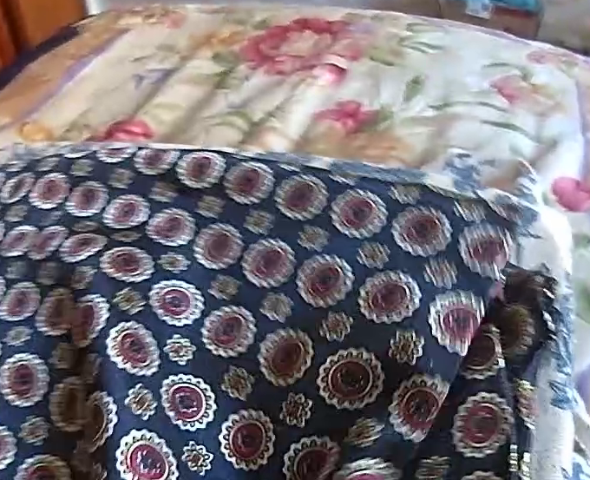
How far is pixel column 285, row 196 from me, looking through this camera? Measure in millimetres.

171 mm

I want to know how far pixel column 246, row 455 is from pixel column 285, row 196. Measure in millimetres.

82 mm

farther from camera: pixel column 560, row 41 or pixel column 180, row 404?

pixel column 560, row 41

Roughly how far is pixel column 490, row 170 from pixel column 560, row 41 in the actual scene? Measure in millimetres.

1373 mm

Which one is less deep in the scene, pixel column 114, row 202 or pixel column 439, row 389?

pixel column 439, row 389

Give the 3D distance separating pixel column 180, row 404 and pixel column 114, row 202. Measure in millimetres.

81 mm

